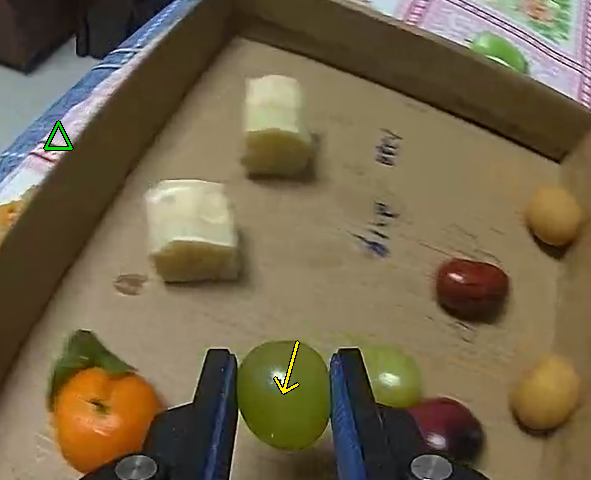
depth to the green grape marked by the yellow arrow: 120 mm
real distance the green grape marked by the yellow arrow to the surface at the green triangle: 171 mm
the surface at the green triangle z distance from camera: 227 mm
